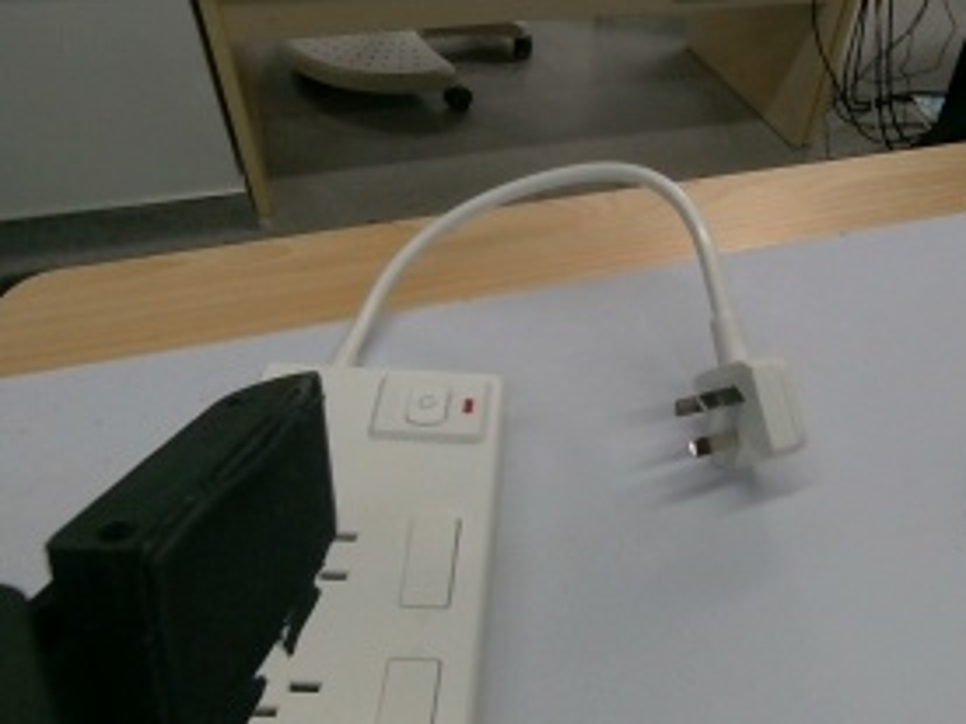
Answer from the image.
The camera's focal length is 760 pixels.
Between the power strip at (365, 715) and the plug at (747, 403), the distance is 152 mm.
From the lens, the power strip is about 189 mm away.
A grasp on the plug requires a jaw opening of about 35 mm.
